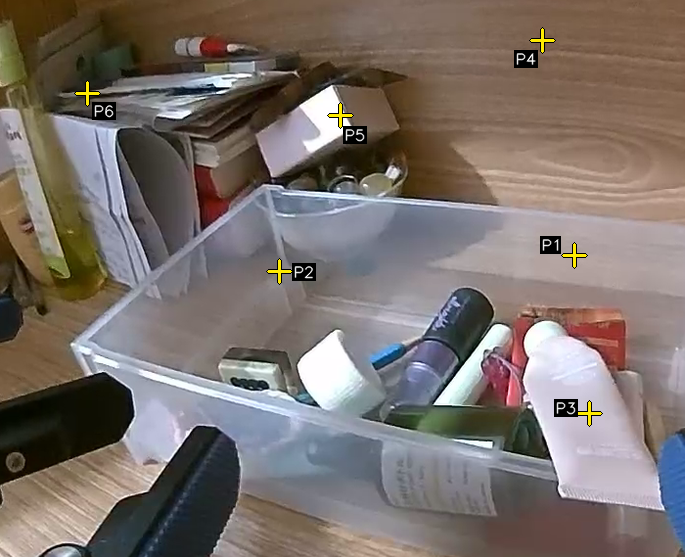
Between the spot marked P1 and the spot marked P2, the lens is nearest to the spot marked P1.
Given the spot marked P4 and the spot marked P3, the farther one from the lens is the spot marked P4.
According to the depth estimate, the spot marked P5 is 373 mm from the camera.
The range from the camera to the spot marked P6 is 441 mm.
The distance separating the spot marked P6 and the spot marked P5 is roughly 221 mm.
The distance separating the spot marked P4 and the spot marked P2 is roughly 224 mm.
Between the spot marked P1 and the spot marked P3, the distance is 135 mm.
